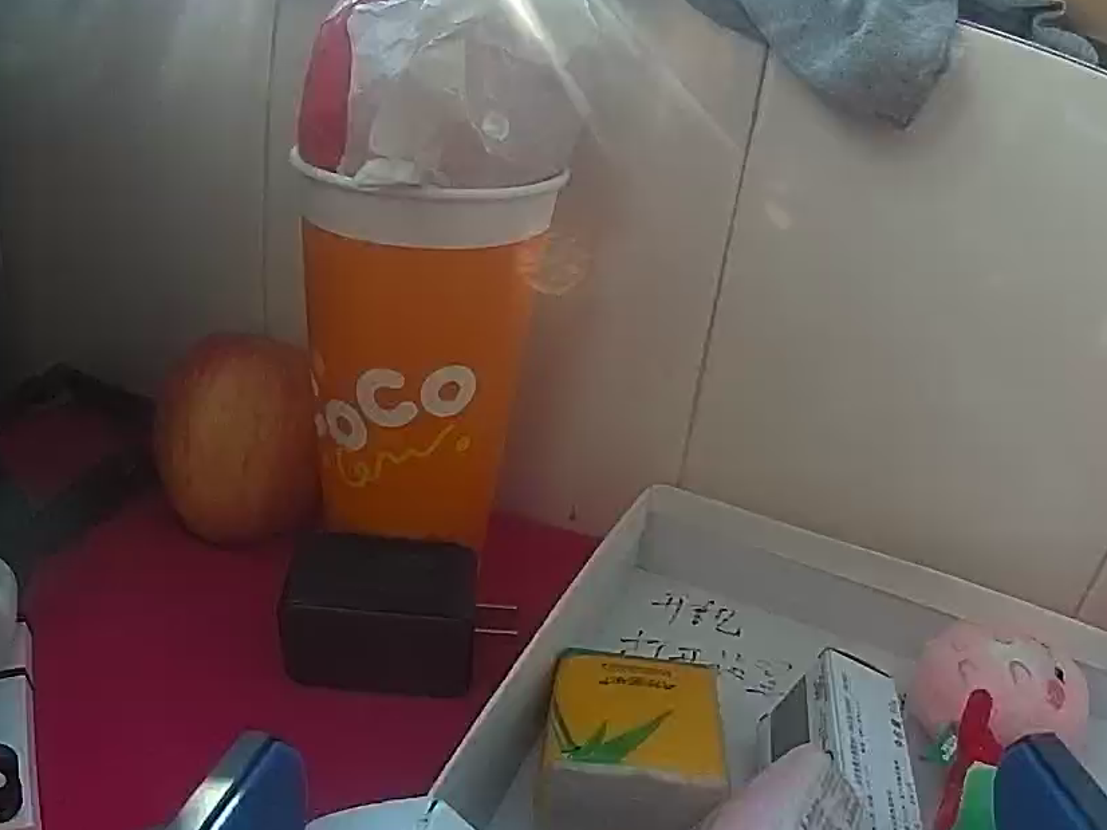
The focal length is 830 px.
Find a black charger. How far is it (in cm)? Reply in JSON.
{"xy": [378, 613], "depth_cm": 25.5}
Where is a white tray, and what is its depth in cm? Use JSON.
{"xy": [865, 608], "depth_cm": 33.2}
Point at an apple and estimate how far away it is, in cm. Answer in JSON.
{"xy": [237, 439], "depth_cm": 27.8}
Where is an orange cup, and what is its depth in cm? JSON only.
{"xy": [405, 365], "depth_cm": 24.1}
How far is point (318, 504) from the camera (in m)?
0.31
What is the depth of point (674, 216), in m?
0.29
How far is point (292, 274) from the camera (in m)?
0.33
